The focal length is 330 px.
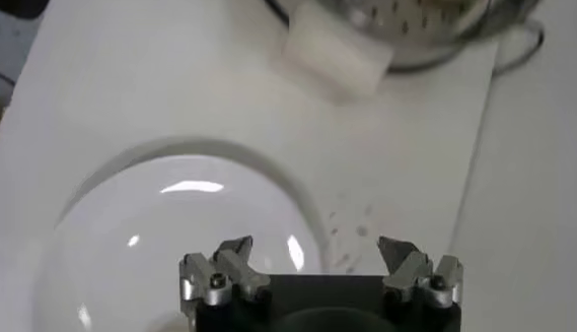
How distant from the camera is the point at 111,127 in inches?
15.20

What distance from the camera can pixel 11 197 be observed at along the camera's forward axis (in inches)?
14.27

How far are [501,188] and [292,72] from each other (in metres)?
0.325

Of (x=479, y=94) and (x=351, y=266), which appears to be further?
(x=479, y=94)

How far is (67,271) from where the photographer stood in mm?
365

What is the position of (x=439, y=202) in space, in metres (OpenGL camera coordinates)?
(0.225, -0.054, -0.485)

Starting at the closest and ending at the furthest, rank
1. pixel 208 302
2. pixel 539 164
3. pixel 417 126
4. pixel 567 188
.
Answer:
pixel 208 302 < pixel 567 188 < pixel 539 164 < pixel 417 126

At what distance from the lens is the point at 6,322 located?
0.359 metres

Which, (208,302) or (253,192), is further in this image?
(253,192)

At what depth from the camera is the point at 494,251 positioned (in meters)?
0.421

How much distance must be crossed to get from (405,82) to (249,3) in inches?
9.51

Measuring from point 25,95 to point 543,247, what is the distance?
598mm

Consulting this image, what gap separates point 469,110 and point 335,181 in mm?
248

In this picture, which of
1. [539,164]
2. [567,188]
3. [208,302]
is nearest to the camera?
[208,302]

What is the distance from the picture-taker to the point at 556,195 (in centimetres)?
36.7

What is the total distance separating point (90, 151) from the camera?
38.1 cm

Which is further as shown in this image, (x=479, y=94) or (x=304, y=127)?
(x=479, y=94)

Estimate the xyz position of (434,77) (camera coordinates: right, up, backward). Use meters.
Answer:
(0.220, 0.133, -0.489)

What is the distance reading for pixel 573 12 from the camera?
0.419 meters

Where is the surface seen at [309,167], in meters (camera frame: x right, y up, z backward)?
(0.029, -0.001, -0.440)

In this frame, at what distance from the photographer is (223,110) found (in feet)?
1.364

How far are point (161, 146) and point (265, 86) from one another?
147 mm

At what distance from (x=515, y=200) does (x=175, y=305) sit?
44.3 centimetres
